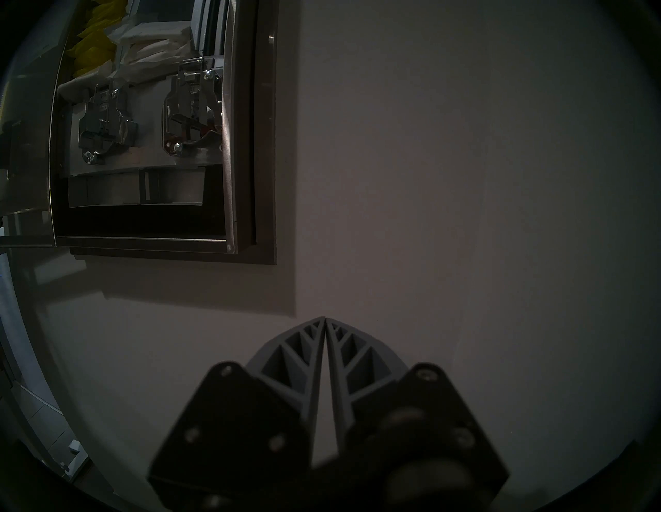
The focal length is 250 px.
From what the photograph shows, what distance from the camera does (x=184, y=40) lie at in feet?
0.727

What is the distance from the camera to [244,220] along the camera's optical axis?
0.890 ft

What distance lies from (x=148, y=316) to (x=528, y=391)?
1.977 ft

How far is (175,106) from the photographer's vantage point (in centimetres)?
22.7

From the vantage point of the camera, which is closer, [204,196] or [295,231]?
[204,196]

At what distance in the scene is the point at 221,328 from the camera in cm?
34.4

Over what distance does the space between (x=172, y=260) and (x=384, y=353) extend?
0.954 feet

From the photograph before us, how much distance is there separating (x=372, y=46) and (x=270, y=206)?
217 millimetres

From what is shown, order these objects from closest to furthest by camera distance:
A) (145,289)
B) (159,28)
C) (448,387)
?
(448,387) < (159,28) < (145,289)

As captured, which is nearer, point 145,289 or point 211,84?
point 211,84

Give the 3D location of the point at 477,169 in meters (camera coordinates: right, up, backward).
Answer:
(0.176, 0.098, -0.275)

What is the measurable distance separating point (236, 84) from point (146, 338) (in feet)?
1.243

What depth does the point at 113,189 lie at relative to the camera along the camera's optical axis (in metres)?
0.284

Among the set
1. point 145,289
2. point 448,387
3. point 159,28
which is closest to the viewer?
point 448,387

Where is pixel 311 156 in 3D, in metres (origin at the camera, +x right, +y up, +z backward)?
(-0.017, 0.112, -0.284)

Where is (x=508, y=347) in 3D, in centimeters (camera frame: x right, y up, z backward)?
(25.8, -13.3, -32.1)

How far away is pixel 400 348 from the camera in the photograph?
33.5cm

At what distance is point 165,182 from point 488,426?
59.3 cm

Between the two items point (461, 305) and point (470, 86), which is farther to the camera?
point (461, 305)

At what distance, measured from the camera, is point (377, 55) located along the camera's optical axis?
0.254 metres

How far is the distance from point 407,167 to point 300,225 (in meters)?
0.142

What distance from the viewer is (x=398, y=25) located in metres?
0.243

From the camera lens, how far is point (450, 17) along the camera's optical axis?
235 mm
